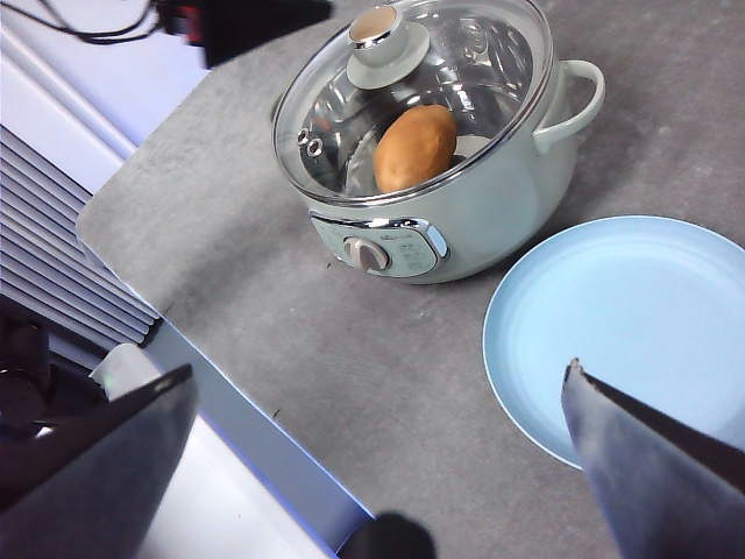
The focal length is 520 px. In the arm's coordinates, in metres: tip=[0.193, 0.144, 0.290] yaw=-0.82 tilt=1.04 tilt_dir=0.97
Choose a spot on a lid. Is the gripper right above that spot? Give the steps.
Lid: pixel (472, 57)
Going straight down, the gripper lands at: (526, 556)
Gap right in the picture ≈ 0.027 m, after correcting for the viewing angle (in raw pixels, the point is left of the landing spot)
Gap up in the picture ≈ 0.389 m
Picture right, in the arm's axes = (cos(yaw), sin(yaw)) = (cos(-0.82), sin(-0.82)) = (0.682, -0.731)
Picture up, in the arm's axes = (-sin(yaw), cos(yaw)) = (0.731, 0.682)
Move = gap right × picture right + gap up × picture up = 0.027 × (0.682, -0.731) + 0.389 × (0.731, 0.682) = (0.303, 0.246) m
New position = tip + move = (0.193, 0.144) + (0.303, 0.246) = (0.496, 0.390) m
Distance to move = √(0.303² + 0.246²) = 0.390 m
Lined up (within 0.02 m)? 0.390 ≥ 0.02, so no
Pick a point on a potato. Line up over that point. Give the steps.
Potato: pixel (414, 150)
Going straight down, the gripper lands at: (526, 556)
Gap right in the picture ≈ -0.032 m
Gap up in the picture ≈ 0.290 m
Picture right, in the arm's axes = (cos(yaw), sin(yaw)) = (cos(-0.82), sin(-0.82)) = (0.682, -0.731)
Picture up, in the arm's axes = (-sin(yaw), cos(yaw)) = (0.731, 0.682)
Move = gap right × picture right + gap up × picture up = -0.032 × (0.682, -0.731) + 0.290 × (0.731, 0.682) = (0.190, 0.221) m
New position = tip + move = (0.193, 0.144) + (0.190, 0.221) = (0.383, 0.365) m
Distance to move = √(0.190² + 0.221²) = 0.291 m
Lined up already (within 0.02 m)? 0.291 ≥ 0.02, so no
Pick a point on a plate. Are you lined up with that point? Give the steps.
Plate: pixel (637, 296)
Going straight down, the gripper lands at: (526, 556)
Gap right in the picture ≈ 0.112 m
Gap up in the picture ≈ 0.169 m
Picture right, in the arm's axes = (cos(yaw), sin(yaw)) = (cos(-0.82), sin(-0.82)) = (0.682, -0.731)
Picture up, in the arm's axes = (-sin(yaw), cos(yaw)) = (0.731, 0.682)
Move = gap right × picture right + gap up × picture up = 0.112 × (0.682, -0.731) + 0.169 × (0.731, 0.682) = (0.200, 0.033) m
New position = tip + move = (0.193, 0.144) + (0.200, 0.033) = (0.393, 0.177) m
Distance to move = √(0.200² + 0.033²) = 0.203 m
Lined up (within 0.02 m)? 0.203 ≥ 0.02, so no
